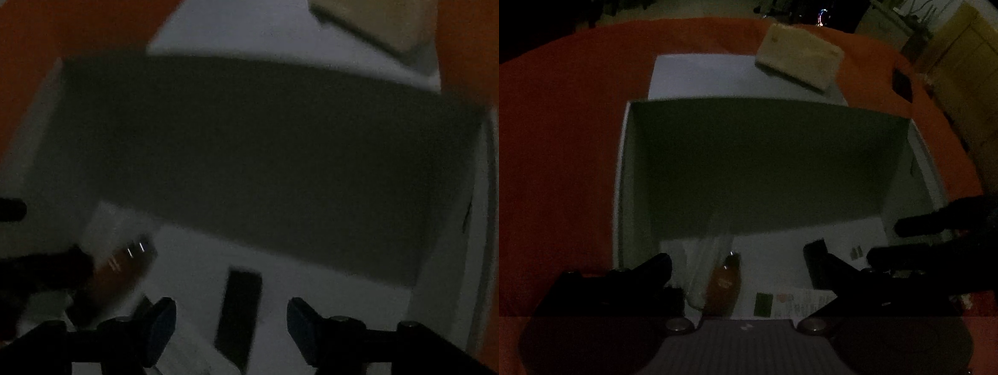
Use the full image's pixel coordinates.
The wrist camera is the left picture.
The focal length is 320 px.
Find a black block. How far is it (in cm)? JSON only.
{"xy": [239, 317], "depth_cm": 26.8}
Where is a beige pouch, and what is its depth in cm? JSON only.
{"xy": [374, 9], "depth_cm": 24.4}
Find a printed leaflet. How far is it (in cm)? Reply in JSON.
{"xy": [190, 360], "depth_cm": 26.2}
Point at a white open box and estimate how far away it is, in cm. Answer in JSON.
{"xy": [487, 206], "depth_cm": 13.6}
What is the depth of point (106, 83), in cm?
26.4
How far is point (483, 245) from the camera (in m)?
0.134
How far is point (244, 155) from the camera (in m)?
0.312
